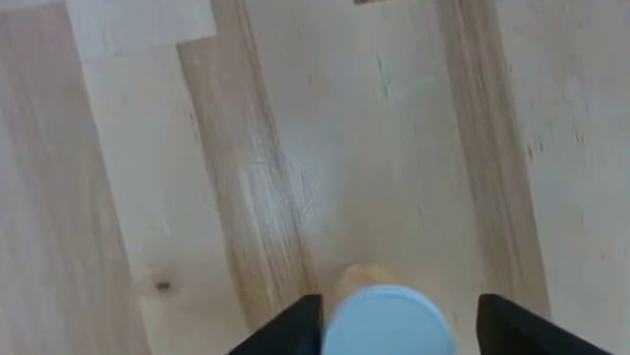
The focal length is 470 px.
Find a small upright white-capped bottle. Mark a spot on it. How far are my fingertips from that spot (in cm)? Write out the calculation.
Where the fingertips would meet: at (413, 318), depth ≈ 10.9 cm
Small upright white-capped bottle: at (388, 352), depth ≈ 9.1 cm
Ahead = object depth − fingertip depth = 9.1 − 10.9 = -1.8 cm
Right of the fingertips ≈ -0.7 cm
Down from the fingertips ≈ 0.4 cm
Straight-line distance = √(ahead² + right² + down²) = √((-1.8)² + (-0.7)² + 0.4²) = 2.0 cm
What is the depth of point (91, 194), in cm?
14.7
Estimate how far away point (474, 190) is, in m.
0.149
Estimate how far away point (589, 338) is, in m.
0.153
